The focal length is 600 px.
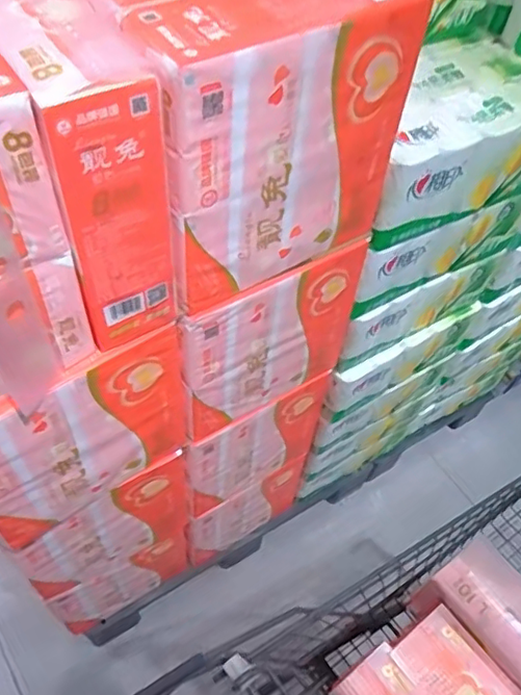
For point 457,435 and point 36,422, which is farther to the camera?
point 457,435

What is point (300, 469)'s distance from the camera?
1.28 m

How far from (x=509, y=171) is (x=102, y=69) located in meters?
0.63

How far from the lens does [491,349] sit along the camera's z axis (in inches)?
55.33

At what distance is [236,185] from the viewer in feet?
1.93

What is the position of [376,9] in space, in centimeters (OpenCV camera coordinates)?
(10.2, -29.1, 54.7)

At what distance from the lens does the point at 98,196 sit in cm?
49.7

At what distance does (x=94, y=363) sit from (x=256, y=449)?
0.49 metres

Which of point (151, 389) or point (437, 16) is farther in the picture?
point (437, 16)

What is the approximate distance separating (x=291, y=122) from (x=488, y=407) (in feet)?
4.79

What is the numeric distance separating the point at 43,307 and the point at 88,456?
0.861ft

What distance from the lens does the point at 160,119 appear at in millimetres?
487

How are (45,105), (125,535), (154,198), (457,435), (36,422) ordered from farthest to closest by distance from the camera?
1. (457,435)
2. (125,535)
3. (36,422)
4. (154,198)
5. (45,105)

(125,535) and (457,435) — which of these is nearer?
(125,535)

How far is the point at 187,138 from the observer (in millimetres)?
516

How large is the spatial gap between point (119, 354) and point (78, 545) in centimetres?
42.7

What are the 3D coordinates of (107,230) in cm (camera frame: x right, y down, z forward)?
(-13.1, -9.9, 53.0)

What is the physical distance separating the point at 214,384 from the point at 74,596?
1.803 ft

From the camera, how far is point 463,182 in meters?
0.81

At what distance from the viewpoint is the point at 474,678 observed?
0.70 m

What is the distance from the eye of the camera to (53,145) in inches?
17.56

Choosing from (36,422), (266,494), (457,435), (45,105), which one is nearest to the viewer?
(45,105)

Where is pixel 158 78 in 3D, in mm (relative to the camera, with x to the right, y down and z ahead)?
(-76, -199, 468)
